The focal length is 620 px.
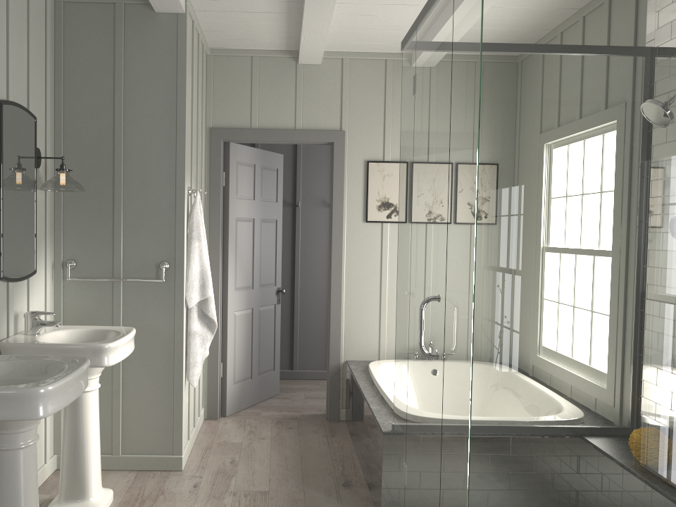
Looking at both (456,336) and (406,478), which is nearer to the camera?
(456,336)

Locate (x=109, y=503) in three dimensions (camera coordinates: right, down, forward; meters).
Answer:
(-1.17, 1.29, 3.11)

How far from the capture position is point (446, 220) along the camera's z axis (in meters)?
2.17

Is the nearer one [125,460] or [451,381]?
[451,381]

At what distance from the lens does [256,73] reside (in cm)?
461

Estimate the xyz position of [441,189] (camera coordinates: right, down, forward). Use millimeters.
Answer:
(367, -228, 2258)

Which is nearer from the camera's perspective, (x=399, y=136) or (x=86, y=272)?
(x=86, y=272)

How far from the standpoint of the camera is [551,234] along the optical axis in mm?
1878

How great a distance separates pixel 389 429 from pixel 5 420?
1.79m

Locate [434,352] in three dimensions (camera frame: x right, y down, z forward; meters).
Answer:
(0.35, 0.36, 2.31)

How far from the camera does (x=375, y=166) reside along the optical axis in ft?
15.4

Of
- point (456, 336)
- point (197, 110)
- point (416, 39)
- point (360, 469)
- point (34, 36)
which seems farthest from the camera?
point (197, 110)

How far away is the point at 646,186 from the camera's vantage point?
190 cm

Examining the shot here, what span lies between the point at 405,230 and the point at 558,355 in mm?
1110

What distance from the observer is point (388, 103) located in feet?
15.4

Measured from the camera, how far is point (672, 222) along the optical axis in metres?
1.91

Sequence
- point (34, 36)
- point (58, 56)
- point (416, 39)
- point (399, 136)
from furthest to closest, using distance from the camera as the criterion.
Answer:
1. point (399, 136)
2. point (58, 56)
3. point (34, 36)
4. point (416, 39)

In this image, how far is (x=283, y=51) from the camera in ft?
15.1

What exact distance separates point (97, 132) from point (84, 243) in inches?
25.7

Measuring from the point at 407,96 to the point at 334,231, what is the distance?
1910 mm

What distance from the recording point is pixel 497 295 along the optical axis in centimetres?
187

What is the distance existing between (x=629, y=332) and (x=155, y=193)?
8.57 ft

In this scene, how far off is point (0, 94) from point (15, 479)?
68.1 inches
